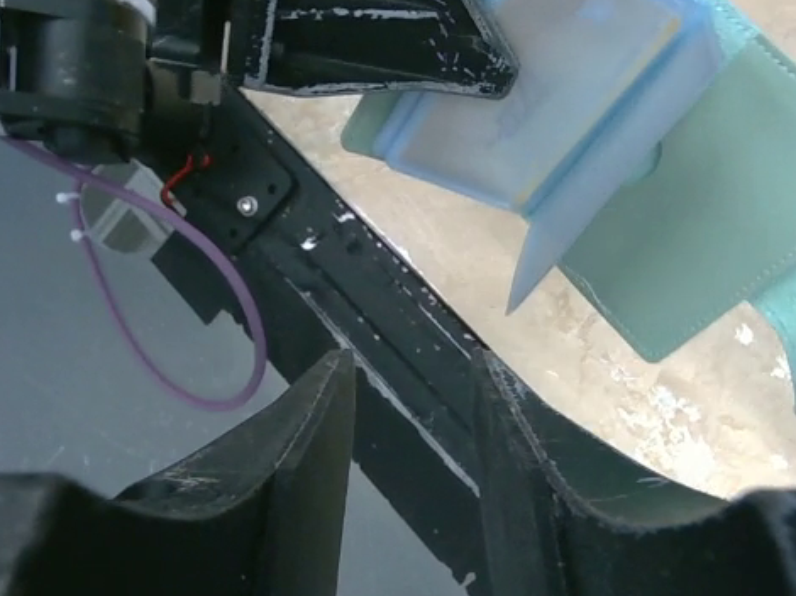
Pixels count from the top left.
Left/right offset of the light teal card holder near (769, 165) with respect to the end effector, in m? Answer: Just about 0.108 m right.
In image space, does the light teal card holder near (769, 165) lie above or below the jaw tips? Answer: The light teal card holder near (769, 165) appears above the jaw tips in the photo.
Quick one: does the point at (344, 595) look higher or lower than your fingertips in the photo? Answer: In the photo, the point at (344, 595) appears lower than the fingertips.
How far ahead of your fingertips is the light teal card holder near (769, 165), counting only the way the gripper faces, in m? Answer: 0.074 m or so.
